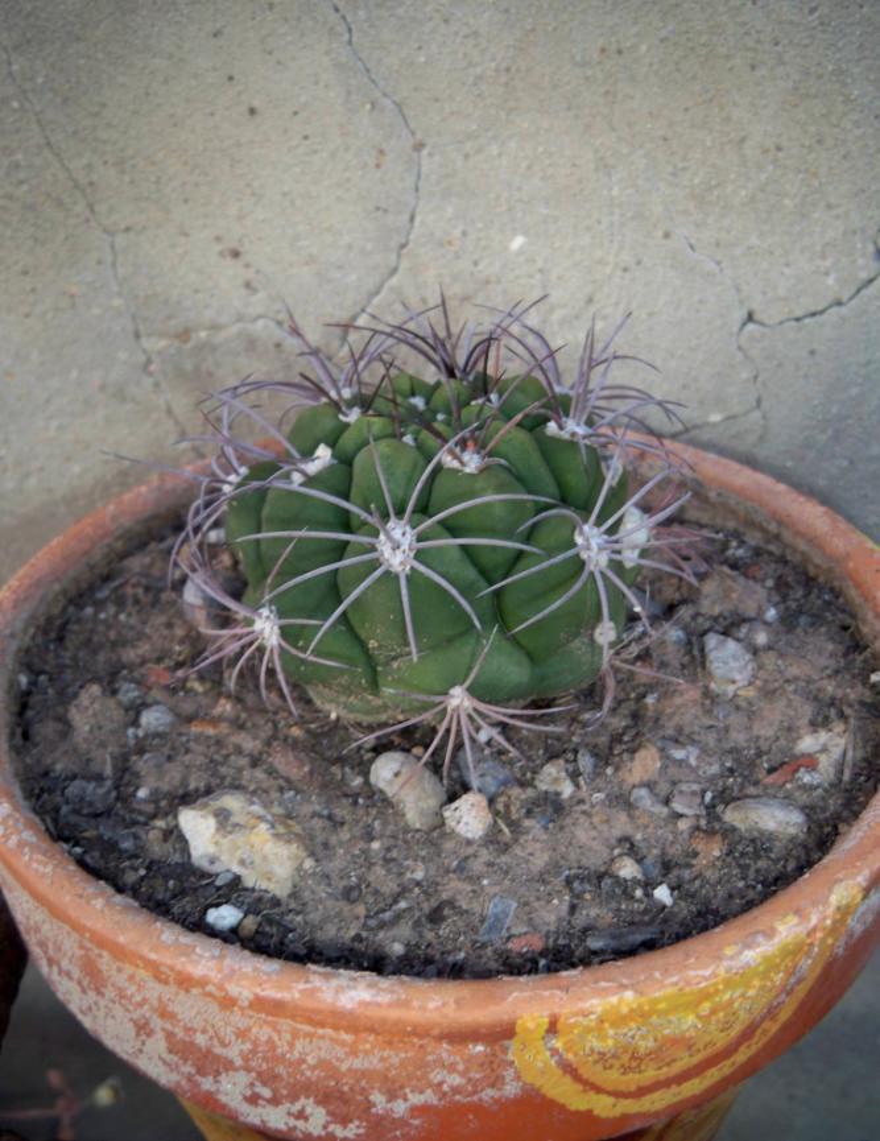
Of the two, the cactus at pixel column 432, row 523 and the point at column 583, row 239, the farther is the point at column 583, row 239.
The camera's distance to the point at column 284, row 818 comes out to 50 cm.
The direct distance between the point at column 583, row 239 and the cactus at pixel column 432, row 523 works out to 19 cm.
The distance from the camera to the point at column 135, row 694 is 55 cm.
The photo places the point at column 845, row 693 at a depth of 53 cm.
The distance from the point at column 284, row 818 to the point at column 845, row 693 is 17 cm.
